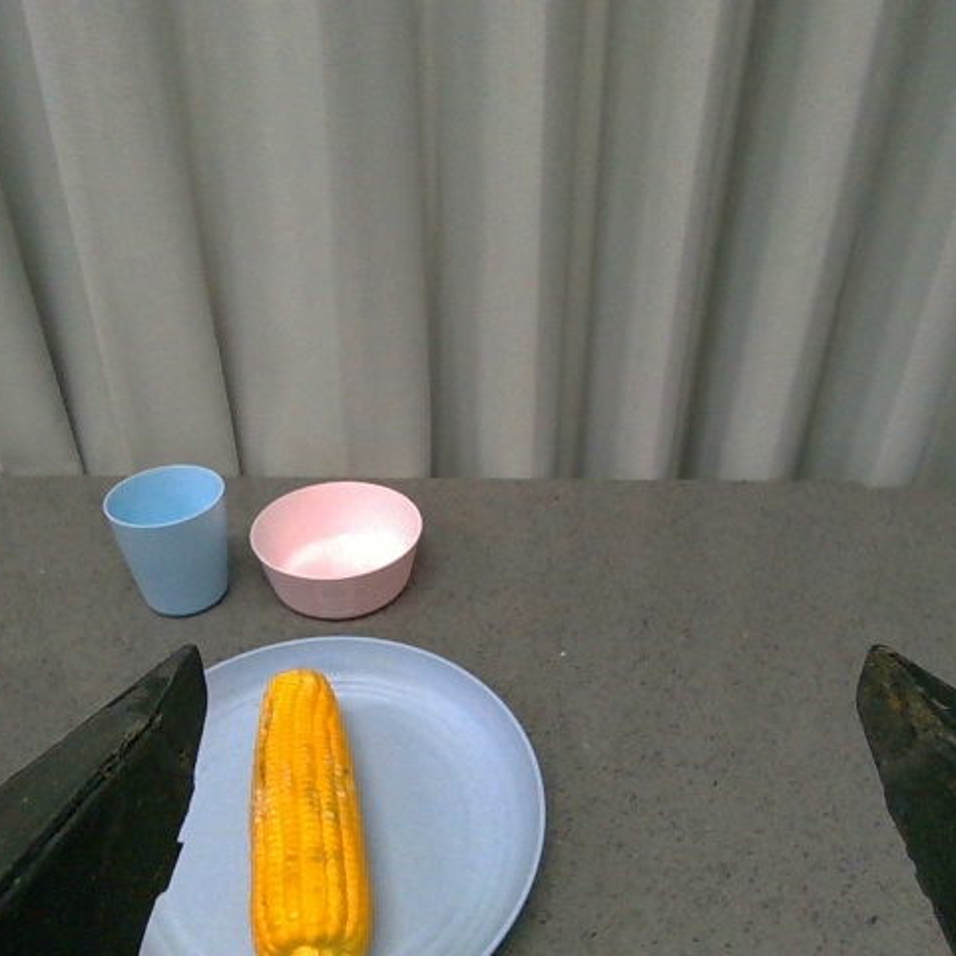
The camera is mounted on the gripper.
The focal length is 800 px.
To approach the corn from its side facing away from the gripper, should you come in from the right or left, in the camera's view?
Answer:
left
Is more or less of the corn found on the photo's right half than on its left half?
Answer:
less
